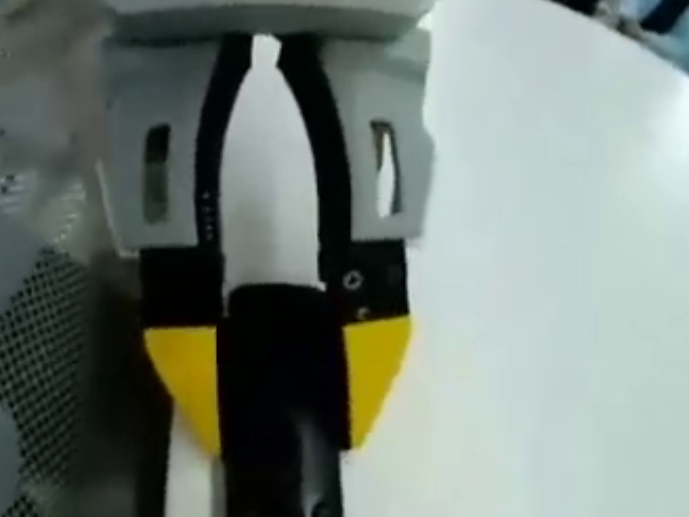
The camera depth at the surface at (473, 513) is 14 centimeters.
The distance from the camera to the surface at (587, 431) is 16 centimeters.
The vector from the surface at (473, 513) to the surface at (131, 61) has a length of 18 centimeters.
In this image, the depth of the surface at (477, 370) is roughly 17 centimeters.
As for the surface at (423, 265) and the surface at (169, 373), the farther away is the surface at (423, 265).
The surface at (305, 448) has a depth from the camera of 13 centimeters.
Relative to the camera, the surface at (131, 61) sits at a depth of 10 centimeters.
